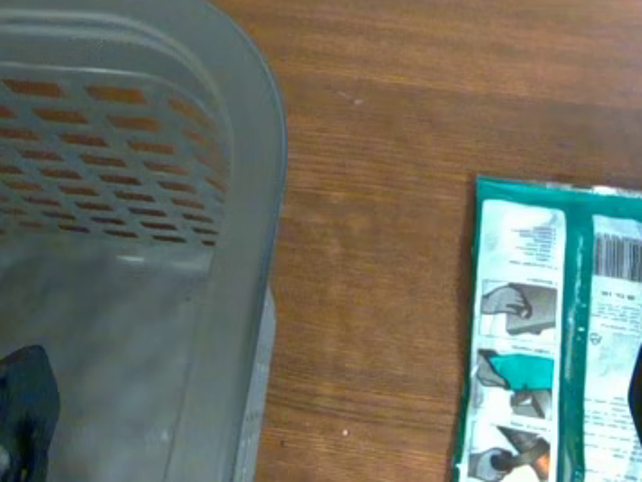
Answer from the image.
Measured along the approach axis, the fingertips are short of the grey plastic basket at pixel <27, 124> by 18 centimetres.
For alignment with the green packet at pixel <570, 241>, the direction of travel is right.
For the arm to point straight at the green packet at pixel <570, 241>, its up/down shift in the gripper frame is 16 centimetres down.
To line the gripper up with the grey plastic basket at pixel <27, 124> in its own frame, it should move 15 centimetres to the left and 3 centimetres down.
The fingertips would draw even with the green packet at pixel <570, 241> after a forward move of 29 centimetres.
